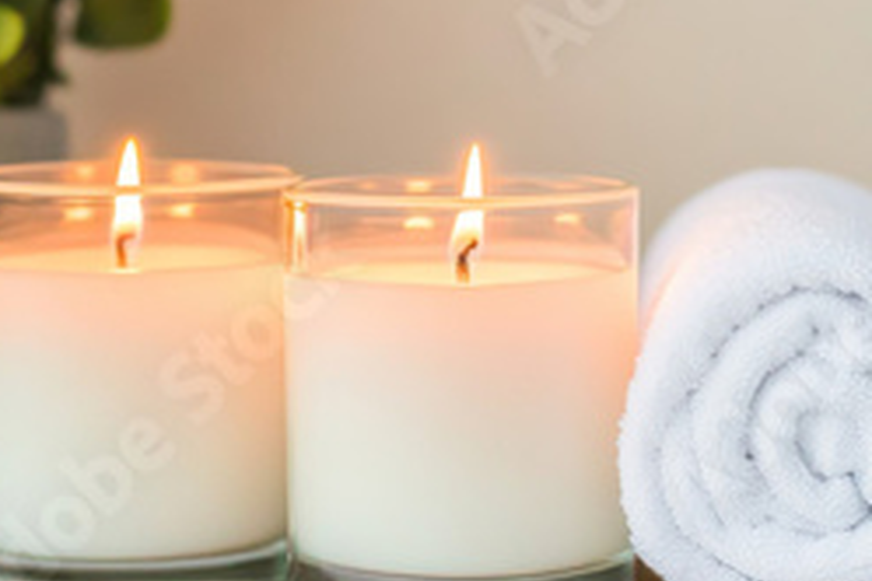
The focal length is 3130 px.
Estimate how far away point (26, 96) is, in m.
0.919
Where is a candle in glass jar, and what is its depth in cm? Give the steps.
Position in the image: (460, 383)
Edges: (421, 579), (506, 194)
Span in the image = √((506 - 421)² + (579 - 194)²) = 394 px
Real span ≈ 8.7 cm
Distance from the camera = focal length · real span / span in the image = 3130 · 8.7 / 394 = 69.1 cm
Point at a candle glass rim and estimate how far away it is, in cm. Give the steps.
Position in the image: (453, 194)
Edges: (285, 194), (635, 190)
Span in the image = √((635 - 285)² + (194 - 190)²) = 350 px
Real span ≈ 8.2 cm
Distance from the camera = focal length · real span / span in the image = 3130 · 8.2 / 350 = 73.3 cm
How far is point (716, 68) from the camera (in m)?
0.984
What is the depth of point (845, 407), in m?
0.679
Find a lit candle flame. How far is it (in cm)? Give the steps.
Position in the image: (467, 218)
Edges: (460, 281), (478, 145)
Span in the image = √((478 - 460)² + (281 - 145)²) = 137 px
Real span ≈ 3.0 cm
Distance from the camera = focal length · real span / span in the image = 3130 · 3.0 / 137 = 68.5 cm
